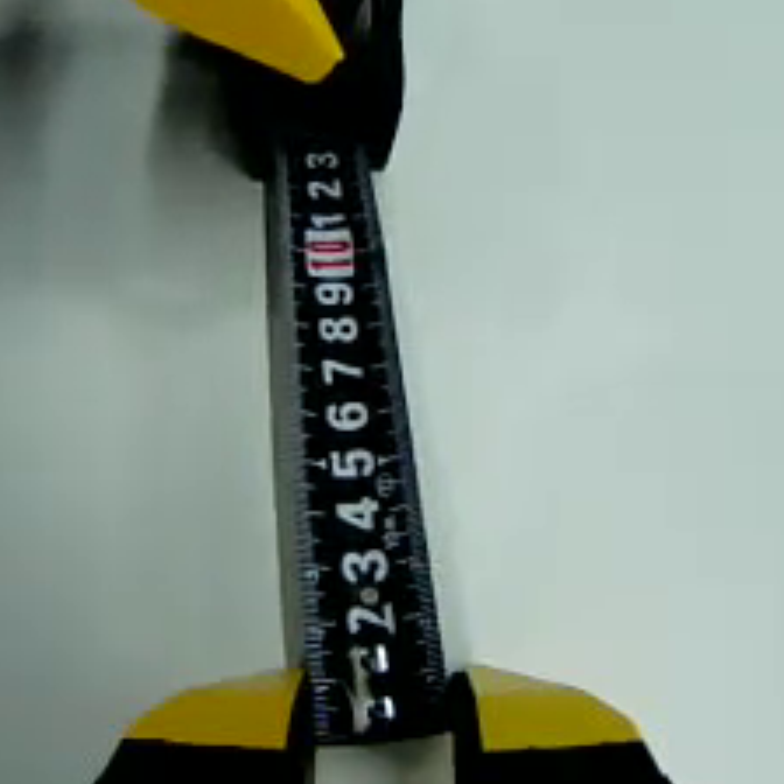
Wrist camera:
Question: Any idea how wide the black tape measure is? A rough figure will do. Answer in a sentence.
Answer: The real-world width of the black tape measure is close to 2 centimeters.

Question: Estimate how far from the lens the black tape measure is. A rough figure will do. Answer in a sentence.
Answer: The camera depth at the black tape measure is 12 centimeters.

